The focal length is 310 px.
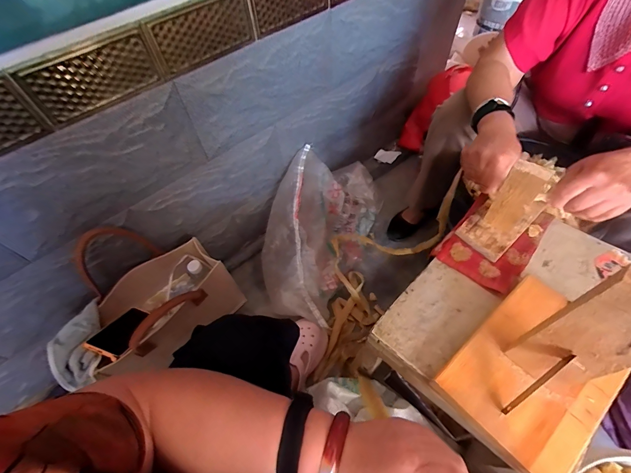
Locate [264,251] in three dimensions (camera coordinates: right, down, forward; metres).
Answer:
(-0.148, 0.043, 0.904)

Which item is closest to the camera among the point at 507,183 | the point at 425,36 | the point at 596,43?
the point at 507,183

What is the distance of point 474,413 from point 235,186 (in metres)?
0.721

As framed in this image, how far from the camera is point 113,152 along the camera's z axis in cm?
58.3

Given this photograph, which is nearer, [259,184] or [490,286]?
[490,286]

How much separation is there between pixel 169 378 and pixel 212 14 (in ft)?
2.005

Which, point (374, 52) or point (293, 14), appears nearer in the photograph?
point (293, 14)

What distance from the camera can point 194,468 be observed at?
290mm

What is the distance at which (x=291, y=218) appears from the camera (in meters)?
0.857

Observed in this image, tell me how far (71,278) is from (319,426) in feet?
2.196

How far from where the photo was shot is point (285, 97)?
0.772 m

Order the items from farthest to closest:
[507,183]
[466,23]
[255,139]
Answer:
1. [466,23]
2. [255,139]
3. [507,183]

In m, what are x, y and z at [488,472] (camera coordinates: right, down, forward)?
(0.247, 0.336, 0.443)

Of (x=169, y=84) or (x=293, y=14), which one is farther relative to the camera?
(x=293, y=14)

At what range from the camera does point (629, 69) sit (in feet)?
1.783

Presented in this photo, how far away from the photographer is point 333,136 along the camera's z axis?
1012mm

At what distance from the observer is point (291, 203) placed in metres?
0.865

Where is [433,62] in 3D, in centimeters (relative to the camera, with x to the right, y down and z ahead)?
(44.7, -65.5, 117.4)

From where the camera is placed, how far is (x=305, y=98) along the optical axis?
2.697 ft

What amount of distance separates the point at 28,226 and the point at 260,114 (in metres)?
0.515

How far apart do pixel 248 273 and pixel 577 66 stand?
3.024ft

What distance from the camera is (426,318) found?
1.413 ft

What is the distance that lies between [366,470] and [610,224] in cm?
66.5
